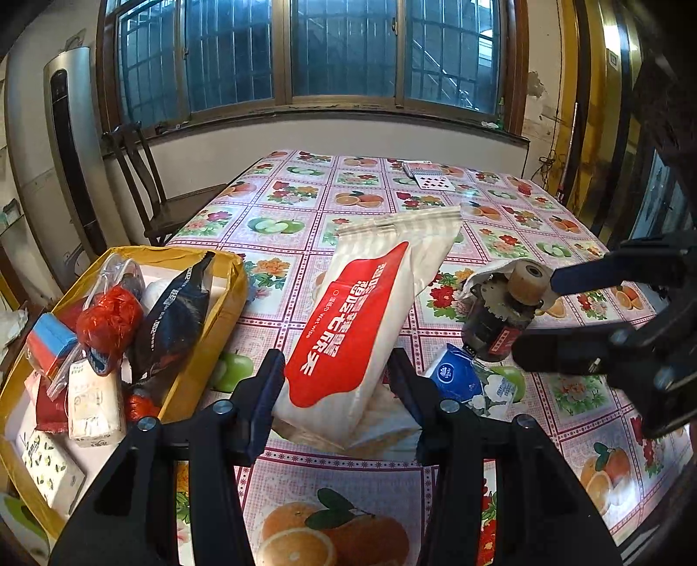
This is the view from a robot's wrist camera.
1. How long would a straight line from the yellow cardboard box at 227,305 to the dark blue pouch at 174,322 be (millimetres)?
58
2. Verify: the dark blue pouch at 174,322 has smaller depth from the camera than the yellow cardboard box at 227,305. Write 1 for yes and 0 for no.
1
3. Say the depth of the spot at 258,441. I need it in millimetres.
70
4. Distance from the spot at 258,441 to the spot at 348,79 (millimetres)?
1650
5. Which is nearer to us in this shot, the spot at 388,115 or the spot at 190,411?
spot at 190,411
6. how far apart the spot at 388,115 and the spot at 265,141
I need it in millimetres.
665
